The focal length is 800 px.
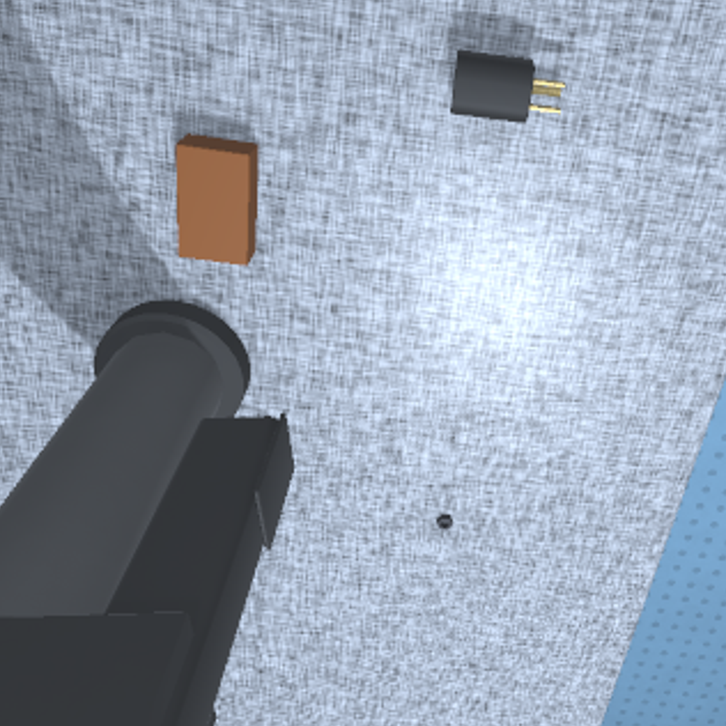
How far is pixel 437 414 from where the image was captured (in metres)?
0.515

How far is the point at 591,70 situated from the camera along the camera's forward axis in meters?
0.390

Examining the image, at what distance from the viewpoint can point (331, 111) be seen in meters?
0.420

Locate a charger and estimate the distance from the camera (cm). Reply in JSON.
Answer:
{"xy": [499, 88], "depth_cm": 37.2}

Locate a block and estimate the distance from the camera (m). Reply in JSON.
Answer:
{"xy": [217, 198], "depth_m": 0.433}

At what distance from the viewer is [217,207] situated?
43.6 centimetres

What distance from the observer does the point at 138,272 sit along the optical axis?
0.487 meters

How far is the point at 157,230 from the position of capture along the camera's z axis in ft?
1.545

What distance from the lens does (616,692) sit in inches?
64.89

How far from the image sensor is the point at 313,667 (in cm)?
65.6
